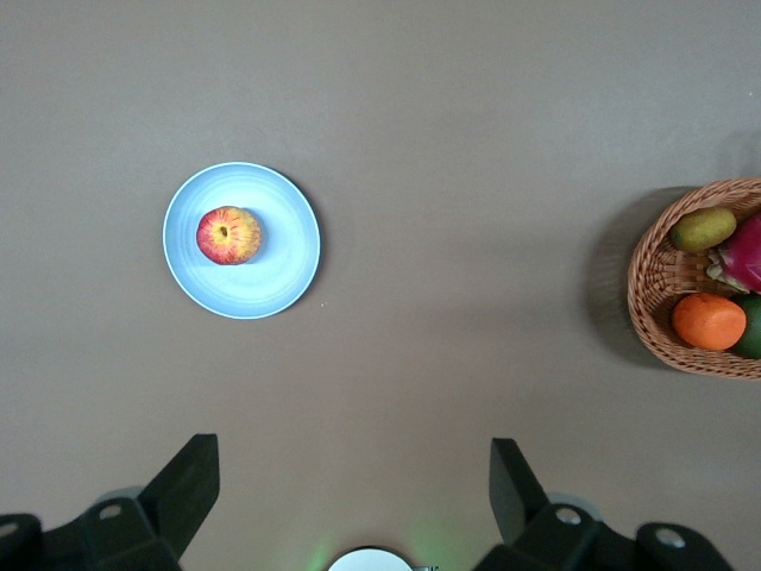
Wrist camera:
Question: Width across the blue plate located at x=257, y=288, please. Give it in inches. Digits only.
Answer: 7.8

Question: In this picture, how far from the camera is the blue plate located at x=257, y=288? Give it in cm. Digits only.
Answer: 60.8

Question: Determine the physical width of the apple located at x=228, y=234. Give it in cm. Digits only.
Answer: 7.3

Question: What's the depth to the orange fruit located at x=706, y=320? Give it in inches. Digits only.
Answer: 21.9

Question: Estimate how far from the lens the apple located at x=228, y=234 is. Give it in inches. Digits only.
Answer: 21.3

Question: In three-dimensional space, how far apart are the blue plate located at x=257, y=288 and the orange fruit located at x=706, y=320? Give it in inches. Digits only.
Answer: 22.2

